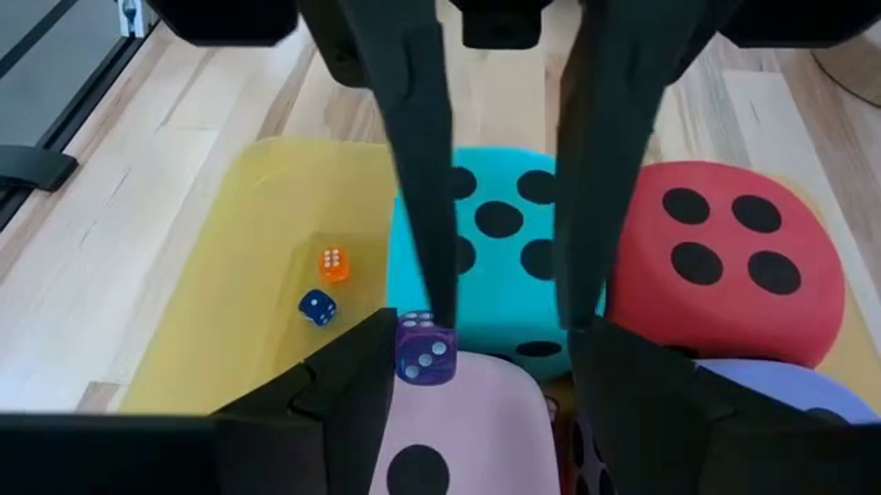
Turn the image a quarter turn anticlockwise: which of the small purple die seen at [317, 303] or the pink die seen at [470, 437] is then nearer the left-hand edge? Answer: The small purple die
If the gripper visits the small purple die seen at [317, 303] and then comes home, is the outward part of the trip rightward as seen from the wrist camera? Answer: No
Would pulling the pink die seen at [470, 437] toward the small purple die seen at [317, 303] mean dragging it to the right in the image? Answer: No
